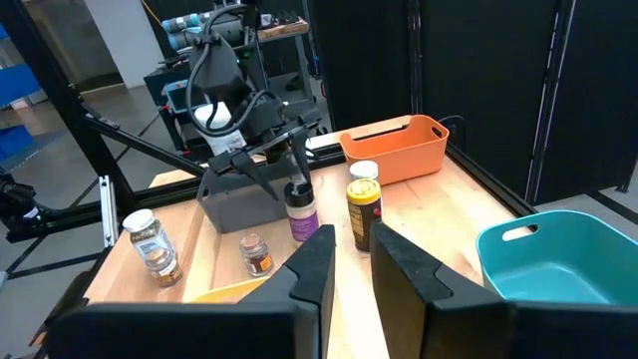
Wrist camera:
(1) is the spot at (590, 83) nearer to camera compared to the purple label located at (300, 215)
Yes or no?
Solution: No.
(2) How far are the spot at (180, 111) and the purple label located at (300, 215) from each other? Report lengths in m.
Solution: 2.31 m.
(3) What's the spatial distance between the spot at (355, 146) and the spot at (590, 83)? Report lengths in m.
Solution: 1.29 m.
